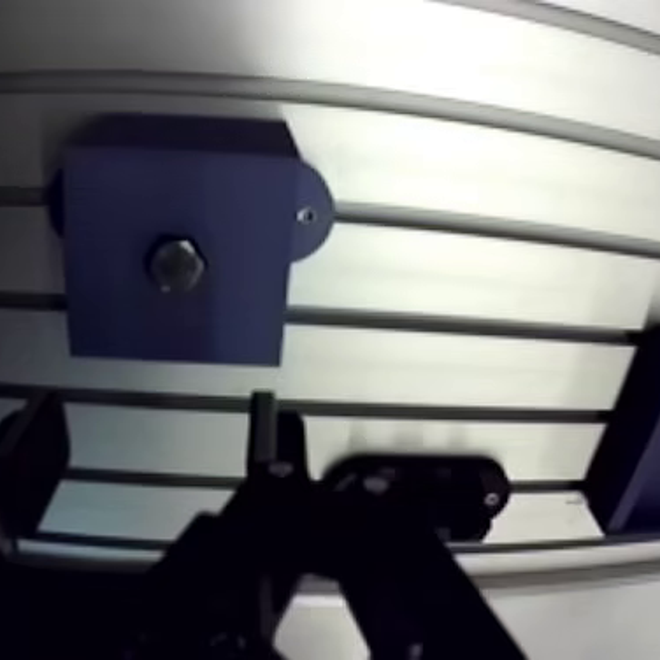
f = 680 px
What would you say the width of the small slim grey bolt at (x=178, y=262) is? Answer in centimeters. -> 1.8 centimeters
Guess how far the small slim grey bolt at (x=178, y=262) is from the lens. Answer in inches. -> 8.3 inches
